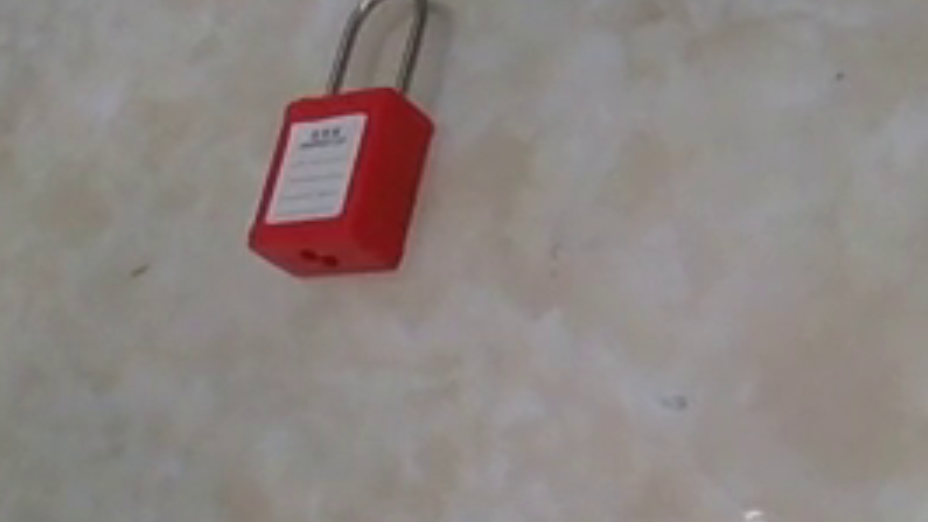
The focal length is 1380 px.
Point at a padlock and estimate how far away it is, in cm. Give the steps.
Location: (334, 211)
Opposite edges: (290, 109), (428, 149)
Apparent size = √((428 − 290)² + (149 − 109)²) = 144 px
Real size ≈ 4.0 cm
Depth = focal length × real size ÷ apparent size = 1380 × 4.0 ÷ 144 = 38.3 cm
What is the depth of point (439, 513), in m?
0.327
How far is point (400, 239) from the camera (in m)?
0.365
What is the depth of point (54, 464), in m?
0.407
